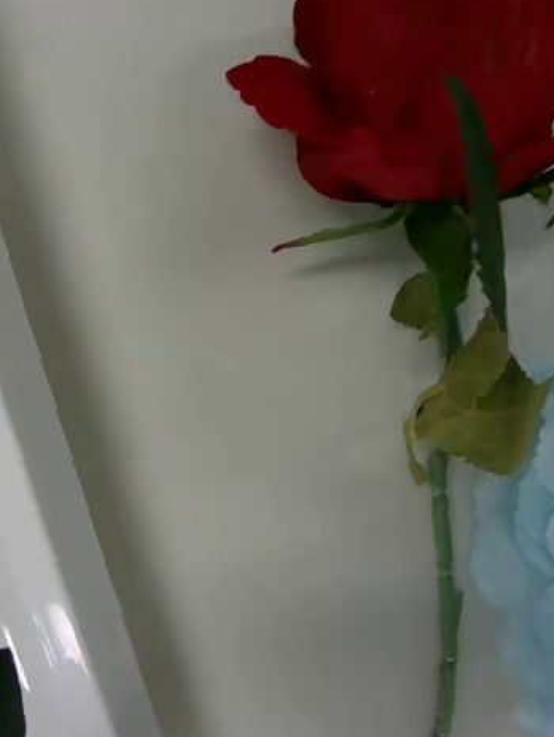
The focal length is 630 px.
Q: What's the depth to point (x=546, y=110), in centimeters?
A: 12.6 centimeters
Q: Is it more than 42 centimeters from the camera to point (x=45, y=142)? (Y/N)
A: N
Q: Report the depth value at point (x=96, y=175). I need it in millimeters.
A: 177 millimeters
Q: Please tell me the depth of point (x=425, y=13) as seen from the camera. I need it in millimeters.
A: 123 millimeters
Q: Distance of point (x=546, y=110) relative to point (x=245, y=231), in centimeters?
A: 8.6 centimeters
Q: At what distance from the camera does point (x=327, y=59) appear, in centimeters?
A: 13.4 centimeters
